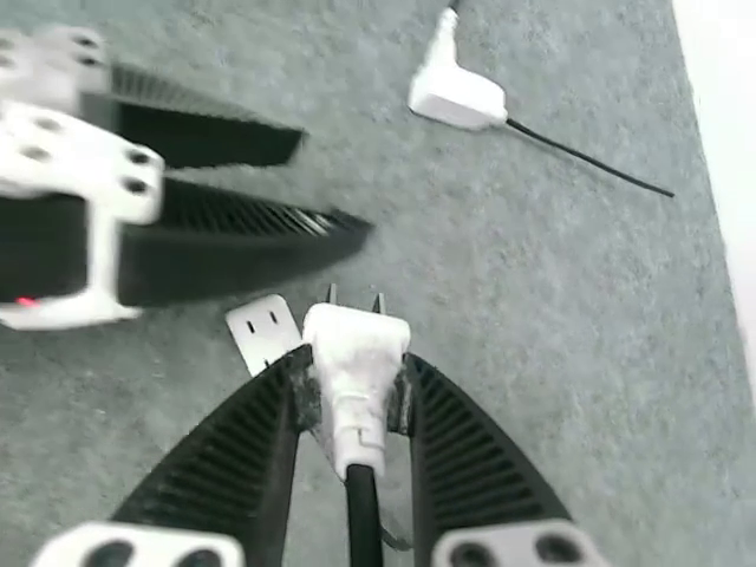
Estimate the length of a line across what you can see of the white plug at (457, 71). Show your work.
Actual size ≈ 5.1 cm
Opposite edges: (426, 58), (504, 91)
Apparent size = √((504 - 426)² + (91 - 58)²) = 85 px
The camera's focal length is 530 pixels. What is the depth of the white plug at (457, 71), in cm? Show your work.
Depth = focal length · actual size / apparent size = 530 · 5.1 / 85 = 31.8 cm
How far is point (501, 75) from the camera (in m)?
0.353
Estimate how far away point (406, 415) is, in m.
0.118
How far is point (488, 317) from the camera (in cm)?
34.1
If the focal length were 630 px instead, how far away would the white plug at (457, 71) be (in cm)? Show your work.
Depth = focal length · actual size / apparent size = 630 · 5.1 / 85 = 37.8 cm
